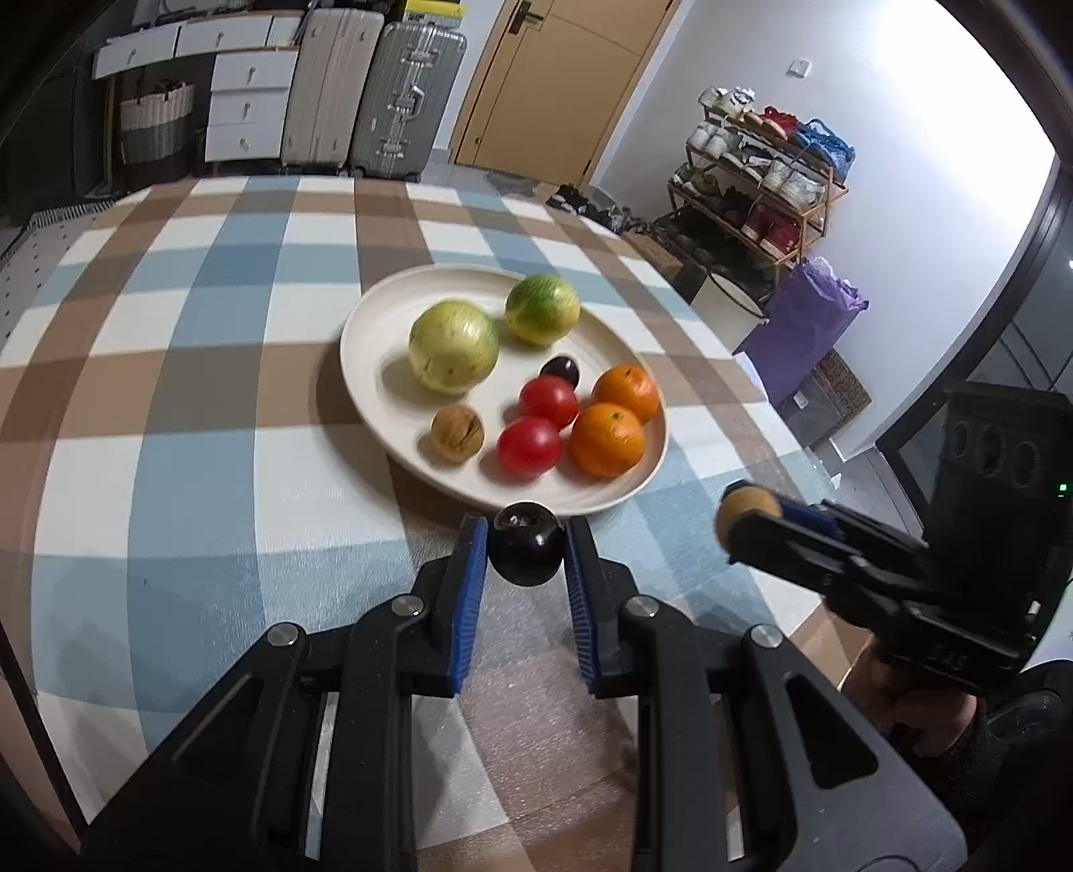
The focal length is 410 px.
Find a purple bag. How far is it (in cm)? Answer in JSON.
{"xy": [801, 329], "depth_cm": 114.0}
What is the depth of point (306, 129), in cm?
118.4
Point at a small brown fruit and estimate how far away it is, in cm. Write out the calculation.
Position in the image: (456, 432)
Opposite edges: (433, 451), (478, 415)
Size in pixels = sqrt((478 - 433)^2 + (451 - 415)^2) = 58 px
Real size ≈ 2.7 cm
Distance = focal length * real size / size in pixels = 410 * 2.7 / 58 = 19.1 cm
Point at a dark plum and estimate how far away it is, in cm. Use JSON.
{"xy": [527, 542], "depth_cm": 11.8}
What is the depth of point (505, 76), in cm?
167.0
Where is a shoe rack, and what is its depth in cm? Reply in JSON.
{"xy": [758, 188], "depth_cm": 118.6}
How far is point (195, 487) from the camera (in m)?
0.139
